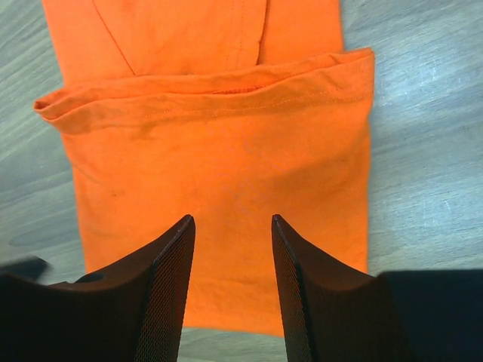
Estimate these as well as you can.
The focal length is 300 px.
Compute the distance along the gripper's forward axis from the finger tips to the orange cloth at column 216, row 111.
8.6 centimeters
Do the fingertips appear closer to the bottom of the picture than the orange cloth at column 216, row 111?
Yes
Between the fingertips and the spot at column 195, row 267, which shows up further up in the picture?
The fingertips
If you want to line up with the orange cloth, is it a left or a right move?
Left
